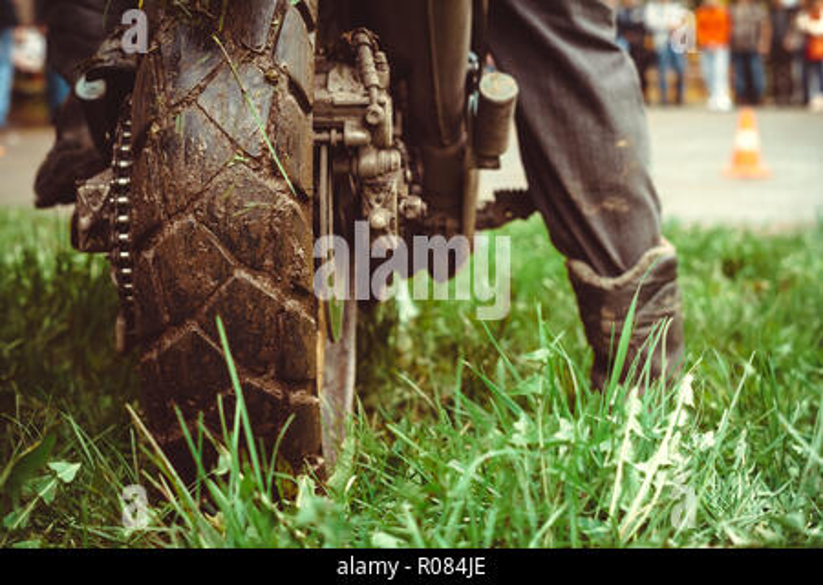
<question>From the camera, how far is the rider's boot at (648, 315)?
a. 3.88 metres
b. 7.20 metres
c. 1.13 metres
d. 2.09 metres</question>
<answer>d</answer>
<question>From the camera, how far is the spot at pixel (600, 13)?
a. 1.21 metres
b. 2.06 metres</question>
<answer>b</answer>
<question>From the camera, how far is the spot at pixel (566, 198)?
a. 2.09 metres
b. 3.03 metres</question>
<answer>a</answer>
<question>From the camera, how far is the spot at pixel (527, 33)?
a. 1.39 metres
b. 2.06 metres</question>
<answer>b</answer>
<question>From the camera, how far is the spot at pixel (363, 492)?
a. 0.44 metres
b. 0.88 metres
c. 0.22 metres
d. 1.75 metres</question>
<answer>d</answer>
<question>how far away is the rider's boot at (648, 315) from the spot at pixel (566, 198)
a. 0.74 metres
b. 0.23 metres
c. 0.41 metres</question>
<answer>b</answer>
